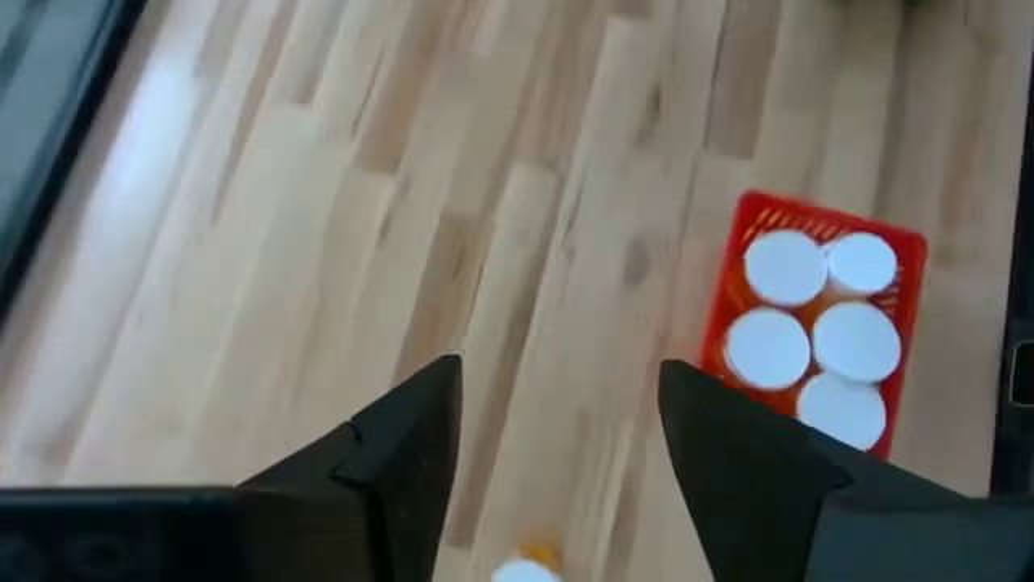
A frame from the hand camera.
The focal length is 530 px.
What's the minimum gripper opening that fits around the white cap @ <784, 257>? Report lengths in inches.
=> about 1.8 inches
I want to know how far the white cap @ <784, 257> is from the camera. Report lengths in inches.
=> about 12.2 inches
